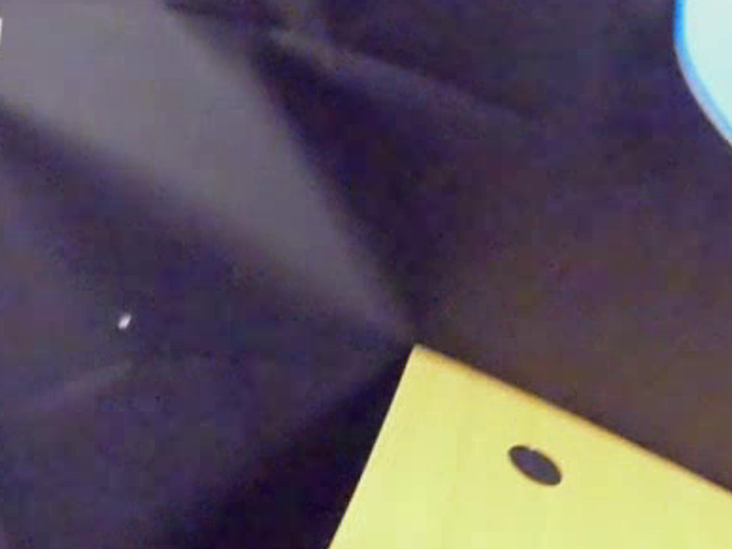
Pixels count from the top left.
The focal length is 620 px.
<question>Estimate the true distance between the yellow wooden table at (631, 546) and the surface at (17, 112). A rough figure will do.</question>
<answer>Roughly 24 inches.</answer>
<question>Straight-line distance, the surface at (391, 466) to the surface at (436, 31)? A rough figure will do.</question>
<answer>Roughly 15 inches.</answer>
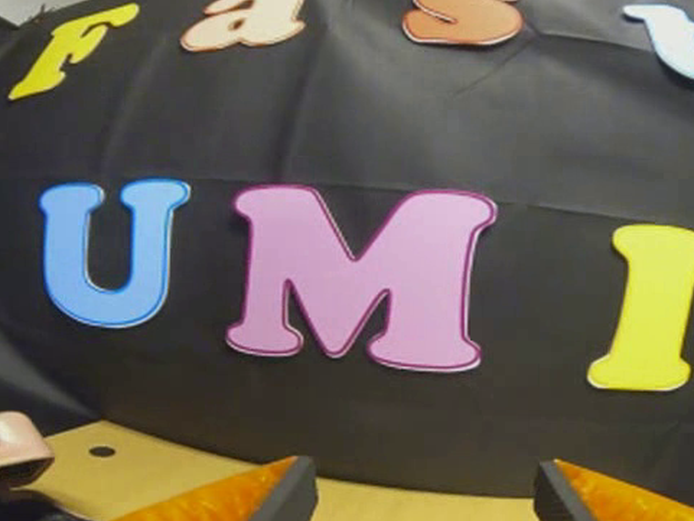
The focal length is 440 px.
<question>Estimate the true distance between the surface at (469, 367) and the surface at (690, 273). A rough figure will do.</question>
<answer>Roughly 15 inches.</answer>
<question>Straight-line distance, the surface at (263, 241) to the surface at (364, 344)? A rough figure will do.</question>
<answer>Roughly 9 inches.</answer>
